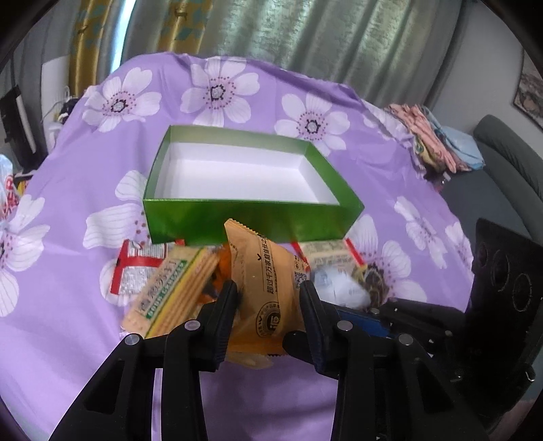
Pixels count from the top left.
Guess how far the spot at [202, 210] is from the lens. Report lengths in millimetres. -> 194 mm.
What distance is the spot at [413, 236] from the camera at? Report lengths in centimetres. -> The depth is 40.0 cm.
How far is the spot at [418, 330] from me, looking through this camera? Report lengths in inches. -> I'd say 4.0 in.
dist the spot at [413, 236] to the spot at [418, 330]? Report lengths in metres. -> The distance is about 0.383 m.
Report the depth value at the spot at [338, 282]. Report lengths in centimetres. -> The spot at [338, 282] sits about 17.5 cm away.
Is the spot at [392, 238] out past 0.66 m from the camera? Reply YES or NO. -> NO
